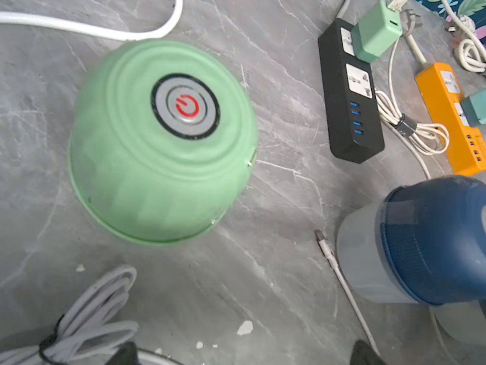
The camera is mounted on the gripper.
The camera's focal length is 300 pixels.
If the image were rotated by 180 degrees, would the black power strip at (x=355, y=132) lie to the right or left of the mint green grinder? Left
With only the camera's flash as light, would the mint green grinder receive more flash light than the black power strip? Yes
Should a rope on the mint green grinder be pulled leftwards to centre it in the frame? No
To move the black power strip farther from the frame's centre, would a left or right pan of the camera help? Left
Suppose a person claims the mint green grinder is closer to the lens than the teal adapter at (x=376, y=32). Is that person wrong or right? Right
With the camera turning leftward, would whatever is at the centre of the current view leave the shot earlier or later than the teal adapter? Later
